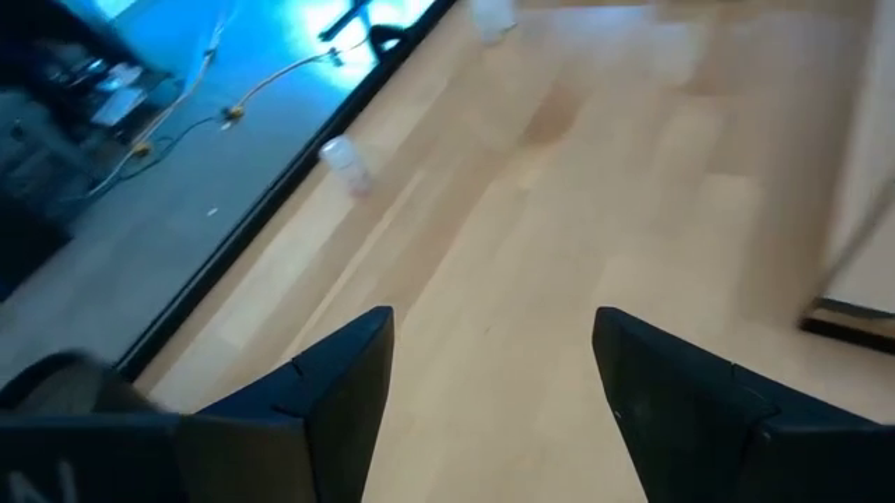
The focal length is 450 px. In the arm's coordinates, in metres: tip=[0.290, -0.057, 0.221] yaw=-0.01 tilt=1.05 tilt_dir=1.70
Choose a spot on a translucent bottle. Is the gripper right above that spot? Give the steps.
Translucent bottle: at (340, 154)
Going straight down, the gripper lands: below the picture
Error right in the picture ≈ -0.174 m
Error up in the picture ≈ 0.336 m
Picture right, in the arm's axes = (cos(yaw), sin(yaw)) = (cos(-0.01), sin(-0.01)) = (1.000, -0.010)
Picture up, in the arm's axes = (-sin(yaw), cos(yaw)) = (0.010, 1.000)
Move = error right · picture right + error up · picture up = -0.174 · (1.000, -0.010) + 0.336 · (0.010, 1.000) = (-0.171, 0.338) m
Target = tip + move = (0.290, -0.057) + (-0.171, 0.338) = (0.119, 0.281) m
Length of the move = √((-0.171)² + 0.338²) = 0.379 m
Lined up (within 0.02 m)? 0.379 ≥ 0.02, so no
